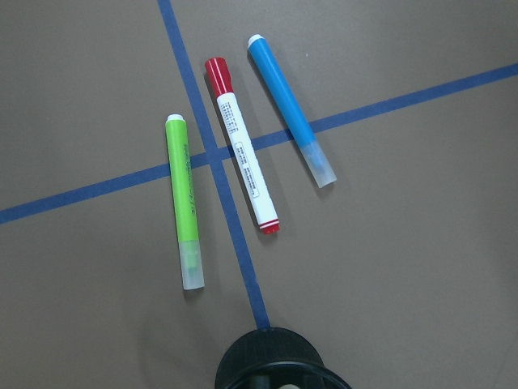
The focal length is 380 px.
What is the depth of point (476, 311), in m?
0.292
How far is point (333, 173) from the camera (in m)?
0.293
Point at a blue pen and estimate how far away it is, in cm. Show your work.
Location: (260, 50)
Opposite edges: (252, 36), (328, 183)
Span in pixels = √((328 − 252)² + (183 − 36)²) = 165 px
Real span ≈ 13.2 cm
Depth = focal length × real span ÷ span in pixels = 380 × 13.2 ÷ 165 = 30.4 cm
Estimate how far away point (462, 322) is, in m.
0.290
